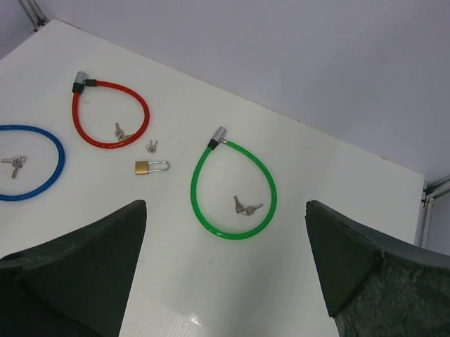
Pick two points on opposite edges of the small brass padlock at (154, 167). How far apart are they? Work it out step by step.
True size ~ 7.4 cm
Edge pixels: (135, 167), (169, 167)
Size in pixels = 169 - 135 = 34 px
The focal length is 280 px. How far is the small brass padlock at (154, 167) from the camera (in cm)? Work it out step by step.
Distance from the camera = focal length * true size / size in pixels = 280 * 7.4 / 34 = 60.9 cm
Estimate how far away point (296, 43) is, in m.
0.524
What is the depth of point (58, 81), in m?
0.701
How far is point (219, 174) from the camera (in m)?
0.616
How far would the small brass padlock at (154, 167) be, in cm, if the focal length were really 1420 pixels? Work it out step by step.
Distance from the camera = focal length * true size / size in pixels = 1420 * 7.4 / 34 = 309.1 cm
